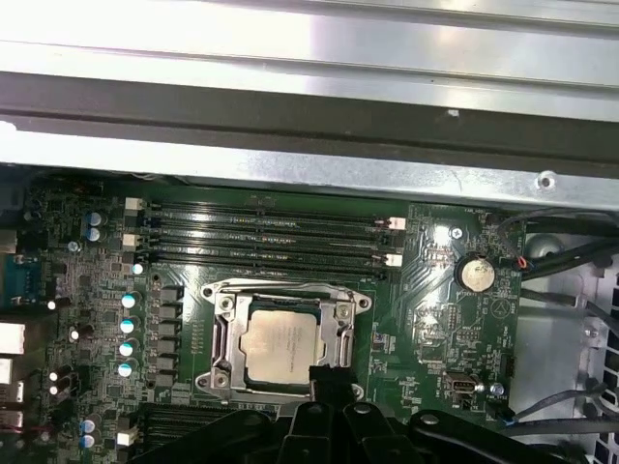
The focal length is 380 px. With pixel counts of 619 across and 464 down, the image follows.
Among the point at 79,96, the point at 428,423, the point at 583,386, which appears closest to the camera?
the point at 79,96

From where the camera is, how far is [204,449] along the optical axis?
96 millimetres

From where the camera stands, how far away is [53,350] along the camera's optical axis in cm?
23.6

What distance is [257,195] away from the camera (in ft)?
0.77

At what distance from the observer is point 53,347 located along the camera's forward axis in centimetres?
23.6

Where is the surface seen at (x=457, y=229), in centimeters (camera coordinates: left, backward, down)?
(-9.2, -23.6, -0.4)

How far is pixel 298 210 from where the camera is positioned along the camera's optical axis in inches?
9.17

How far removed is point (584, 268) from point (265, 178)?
26.5cm

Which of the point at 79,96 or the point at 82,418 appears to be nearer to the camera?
the point at 79,96

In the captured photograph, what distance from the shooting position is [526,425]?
20.7 centimetres

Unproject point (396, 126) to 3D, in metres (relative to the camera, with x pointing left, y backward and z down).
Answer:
(-0.019, -0.082, -0.024)

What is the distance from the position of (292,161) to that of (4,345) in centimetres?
21.7

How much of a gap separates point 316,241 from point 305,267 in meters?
0.02

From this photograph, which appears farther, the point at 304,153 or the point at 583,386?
the point at 583,386

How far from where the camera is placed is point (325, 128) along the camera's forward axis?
0.268ft

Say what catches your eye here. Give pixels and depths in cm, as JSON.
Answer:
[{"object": "cpu", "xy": [281, 342], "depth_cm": 22.9}, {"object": "coin battery", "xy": [474, 274], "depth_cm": 23.2}, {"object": "metal-framed motherboard socket", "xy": [223, 333], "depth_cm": 23.2}]

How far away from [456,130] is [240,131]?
1.82 inches

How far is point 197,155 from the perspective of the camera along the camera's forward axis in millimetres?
82
